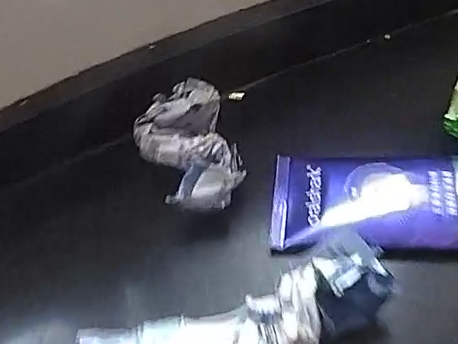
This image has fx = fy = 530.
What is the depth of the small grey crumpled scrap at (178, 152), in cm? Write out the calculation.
True size ≈ 3.8 cm
Opposite edges: (148, 162), (224, 137)
Size in the image = sqrt((224 - 148)^2 + (162 - 137)^2) = 80 px
Distance = focal length * true size / size in the image = 530 * 3.8 / 80 = 25.2 cm
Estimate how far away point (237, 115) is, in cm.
28.4
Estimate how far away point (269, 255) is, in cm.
23.1
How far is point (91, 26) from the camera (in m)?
0.24
